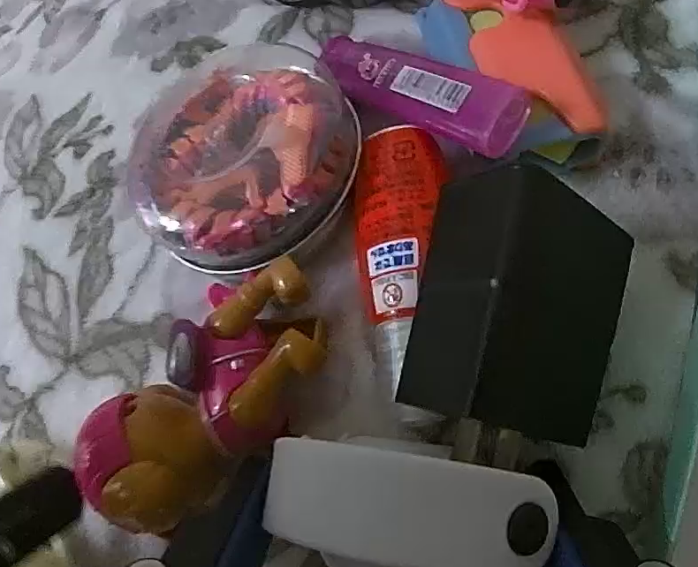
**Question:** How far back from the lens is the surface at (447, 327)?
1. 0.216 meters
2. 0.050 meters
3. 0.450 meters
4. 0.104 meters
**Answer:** 4.

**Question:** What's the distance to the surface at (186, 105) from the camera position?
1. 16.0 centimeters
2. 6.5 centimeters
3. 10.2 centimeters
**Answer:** 1.

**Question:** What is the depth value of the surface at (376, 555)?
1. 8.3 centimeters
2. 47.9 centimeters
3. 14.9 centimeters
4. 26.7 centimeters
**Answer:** 1.

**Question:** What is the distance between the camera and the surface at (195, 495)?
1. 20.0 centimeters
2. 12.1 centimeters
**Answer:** 2.

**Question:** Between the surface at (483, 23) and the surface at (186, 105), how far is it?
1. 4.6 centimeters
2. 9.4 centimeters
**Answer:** 2.

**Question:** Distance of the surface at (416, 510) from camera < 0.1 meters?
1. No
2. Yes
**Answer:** 2.

